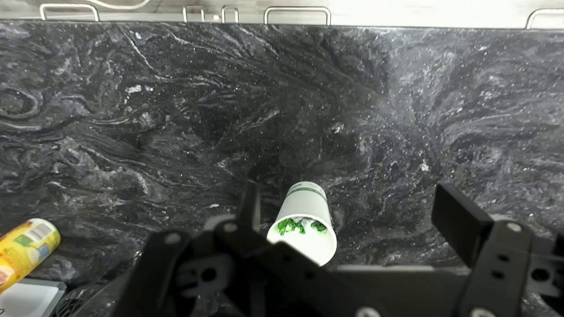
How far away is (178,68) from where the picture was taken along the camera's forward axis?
45.2 centimetres

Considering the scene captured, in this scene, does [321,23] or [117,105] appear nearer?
[321,23]

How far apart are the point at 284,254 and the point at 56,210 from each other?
0.660 metres

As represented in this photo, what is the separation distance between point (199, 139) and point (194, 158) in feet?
0.121

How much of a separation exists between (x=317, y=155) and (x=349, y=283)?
409mm

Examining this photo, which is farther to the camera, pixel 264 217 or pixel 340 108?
pixel 264 217

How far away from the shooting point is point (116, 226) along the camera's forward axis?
1.966ft

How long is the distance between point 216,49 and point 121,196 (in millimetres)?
316

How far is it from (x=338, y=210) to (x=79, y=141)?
435 millimetres

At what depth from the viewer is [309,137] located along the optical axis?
47.6 centimetres

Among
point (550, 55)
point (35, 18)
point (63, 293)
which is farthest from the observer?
point (63, 293)

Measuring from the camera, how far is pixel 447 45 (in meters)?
0.402

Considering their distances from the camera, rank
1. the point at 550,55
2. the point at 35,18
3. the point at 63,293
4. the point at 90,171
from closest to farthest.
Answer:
the point at 550,55 → the point at 35,18 → the point at 90,171 → the point at 63,293

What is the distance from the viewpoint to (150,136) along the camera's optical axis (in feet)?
1.664

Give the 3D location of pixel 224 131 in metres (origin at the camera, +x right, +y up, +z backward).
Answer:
(-0.090, 0.042, -0.488)

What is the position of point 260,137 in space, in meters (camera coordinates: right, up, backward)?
(-0.036, 0.033, -0.486)

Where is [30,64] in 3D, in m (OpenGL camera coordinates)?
(-0.372, 0.138, -0.473)

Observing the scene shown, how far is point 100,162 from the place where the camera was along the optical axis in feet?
1.774

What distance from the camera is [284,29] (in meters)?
0.416

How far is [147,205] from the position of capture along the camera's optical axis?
1.869 feet

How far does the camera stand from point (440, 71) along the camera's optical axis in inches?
16.38

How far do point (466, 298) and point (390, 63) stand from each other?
390 millimetres

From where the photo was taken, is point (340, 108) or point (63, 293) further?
point (63, 293)
